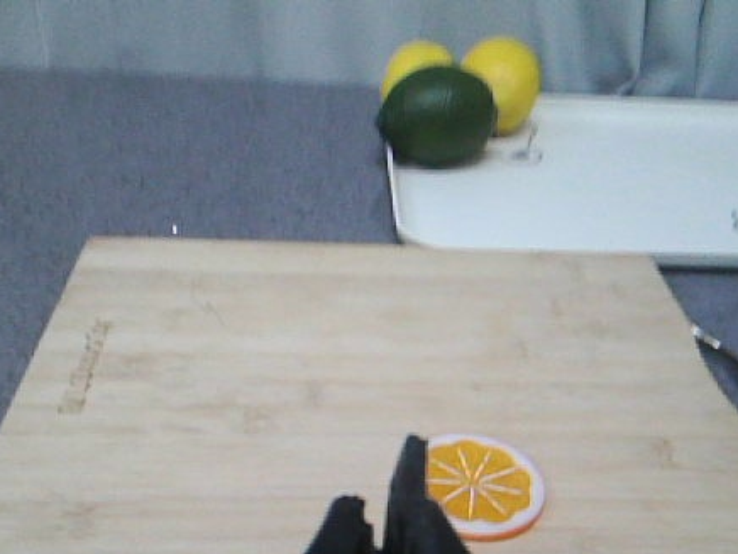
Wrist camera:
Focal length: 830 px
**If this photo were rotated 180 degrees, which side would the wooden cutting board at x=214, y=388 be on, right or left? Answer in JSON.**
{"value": "right"}

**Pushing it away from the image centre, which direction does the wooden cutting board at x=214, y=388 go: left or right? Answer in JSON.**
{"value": "left"}

